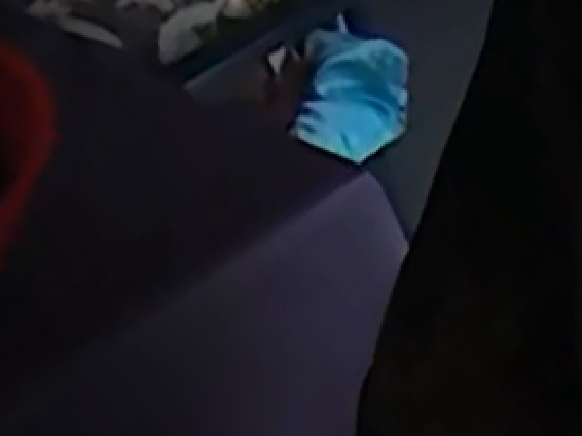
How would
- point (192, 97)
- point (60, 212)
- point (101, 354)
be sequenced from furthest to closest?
point (192, 97), point (60, 212), point (101, 354)

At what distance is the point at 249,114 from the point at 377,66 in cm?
11.9

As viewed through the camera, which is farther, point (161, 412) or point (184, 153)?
point (184, 153)

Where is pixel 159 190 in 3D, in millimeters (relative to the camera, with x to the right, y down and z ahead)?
(-85, -18, 922)

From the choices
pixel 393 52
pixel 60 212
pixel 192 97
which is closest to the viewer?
pixel 60 212

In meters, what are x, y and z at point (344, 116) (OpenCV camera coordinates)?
(0.040, -0.076, 1.052)

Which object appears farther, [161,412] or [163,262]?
[163,262]

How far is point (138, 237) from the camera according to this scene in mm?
919

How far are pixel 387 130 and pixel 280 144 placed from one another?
0.09 metres

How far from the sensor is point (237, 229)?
101.3cm

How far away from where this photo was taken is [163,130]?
2.954ft

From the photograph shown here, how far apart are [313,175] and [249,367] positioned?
0.37 meters

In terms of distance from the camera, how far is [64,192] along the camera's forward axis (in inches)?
32.61

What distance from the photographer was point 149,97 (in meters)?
0.89

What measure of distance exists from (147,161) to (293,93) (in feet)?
0.59

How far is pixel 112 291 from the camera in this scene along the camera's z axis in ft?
3.02

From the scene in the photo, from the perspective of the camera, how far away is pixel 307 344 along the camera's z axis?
0.74 metres

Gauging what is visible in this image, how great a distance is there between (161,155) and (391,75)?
224 mm

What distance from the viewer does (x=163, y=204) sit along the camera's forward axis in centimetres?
93.5

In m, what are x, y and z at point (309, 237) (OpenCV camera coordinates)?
(0.010, 0.010, 0.718)

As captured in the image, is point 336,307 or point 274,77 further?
point 274,77

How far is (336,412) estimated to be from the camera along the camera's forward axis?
0.76 meters

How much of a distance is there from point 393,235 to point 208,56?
0.846 ft
